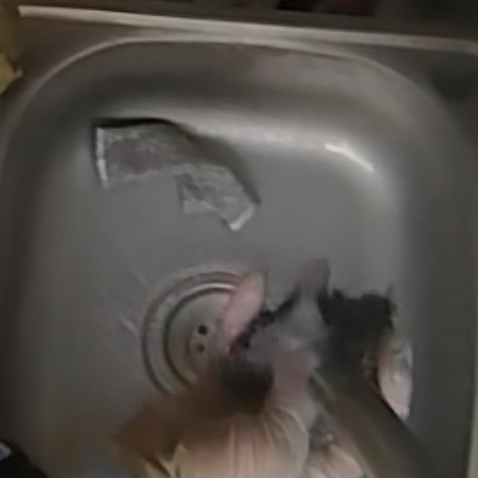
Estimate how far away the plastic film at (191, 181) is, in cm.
78.8
